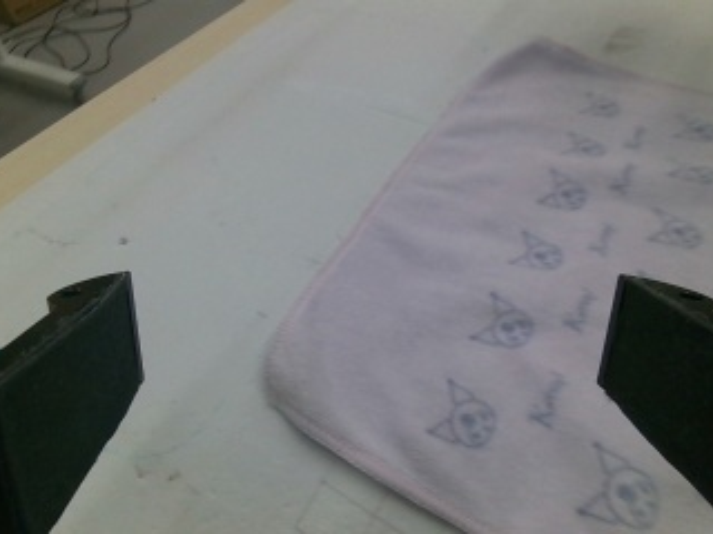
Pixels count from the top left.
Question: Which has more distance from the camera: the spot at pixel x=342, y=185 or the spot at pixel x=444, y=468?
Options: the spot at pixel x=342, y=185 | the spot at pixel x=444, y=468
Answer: the spot at pixel x=342, y=185

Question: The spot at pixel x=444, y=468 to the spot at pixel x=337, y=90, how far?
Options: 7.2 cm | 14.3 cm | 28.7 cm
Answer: 28.7 cm

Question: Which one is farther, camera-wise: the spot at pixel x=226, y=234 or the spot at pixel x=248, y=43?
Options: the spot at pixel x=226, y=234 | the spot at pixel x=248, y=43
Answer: the spot at pixel x=248, y=43

